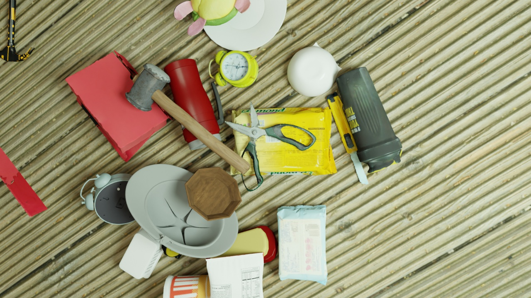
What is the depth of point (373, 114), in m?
0.780
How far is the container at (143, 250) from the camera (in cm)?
94.6
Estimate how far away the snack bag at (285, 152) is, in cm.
86.8
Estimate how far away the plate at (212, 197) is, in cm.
86.6
